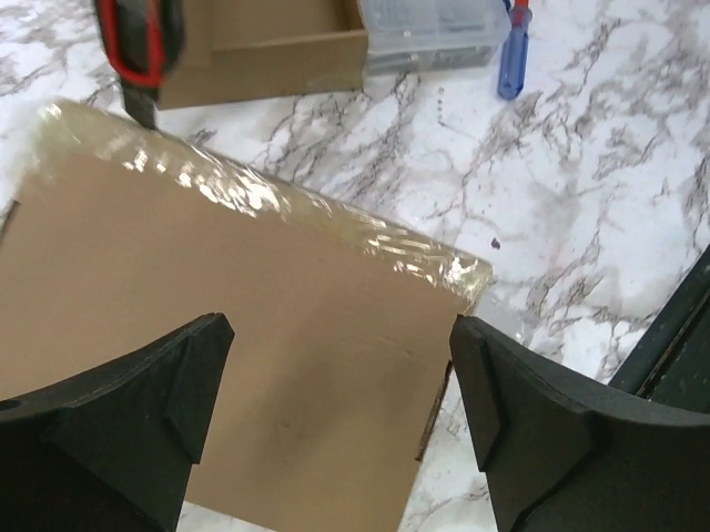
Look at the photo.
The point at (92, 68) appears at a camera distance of three hundred seventy-six millimetres.
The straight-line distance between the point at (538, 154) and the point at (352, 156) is one hundred seventy-three millimetres.
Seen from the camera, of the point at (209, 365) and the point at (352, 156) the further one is the point at (352, 156).
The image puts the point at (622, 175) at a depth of four hundred one millimetres.
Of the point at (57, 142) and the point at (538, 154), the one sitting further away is the point at (538, 154).
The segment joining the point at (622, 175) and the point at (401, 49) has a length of two hundred thirty-five millimetres.
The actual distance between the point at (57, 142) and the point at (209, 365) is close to one hundred eighty-one millimetres.
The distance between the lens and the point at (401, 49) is three hundred seventy-eight millimetres.
